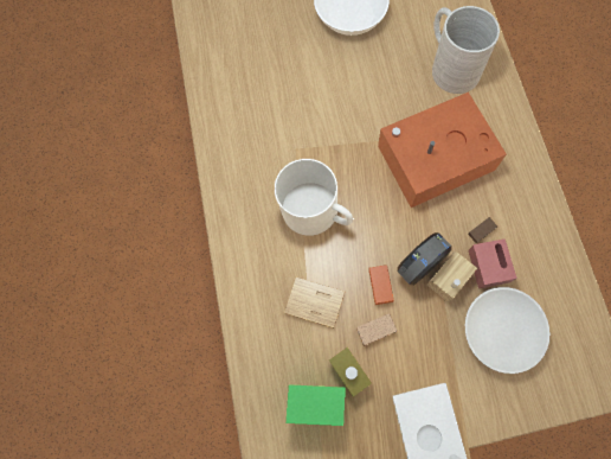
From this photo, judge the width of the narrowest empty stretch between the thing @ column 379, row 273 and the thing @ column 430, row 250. 0.6 inches
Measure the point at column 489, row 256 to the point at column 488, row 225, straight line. 2.4 inches
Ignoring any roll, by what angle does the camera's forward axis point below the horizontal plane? 72 deg
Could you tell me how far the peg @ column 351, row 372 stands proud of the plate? 0.6 inches
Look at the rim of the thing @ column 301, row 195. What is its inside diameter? 3.5 inches
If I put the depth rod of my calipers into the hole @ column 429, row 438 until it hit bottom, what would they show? 0.4 inches
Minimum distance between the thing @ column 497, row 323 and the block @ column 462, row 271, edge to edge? 1.0 inches
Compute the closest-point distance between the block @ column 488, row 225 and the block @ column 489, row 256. 0.3 inches
